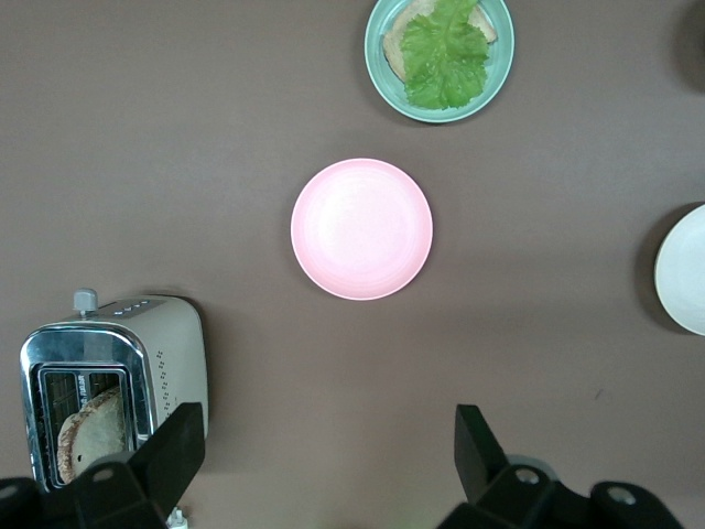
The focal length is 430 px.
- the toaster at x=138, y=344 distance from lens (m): 0.48
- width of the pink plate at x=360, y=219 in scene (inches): 8
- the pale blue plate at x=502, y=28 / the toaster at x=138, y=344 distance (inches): 24
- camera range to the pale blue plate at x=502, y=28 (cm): 56
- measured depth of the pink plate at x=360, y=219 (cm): 62
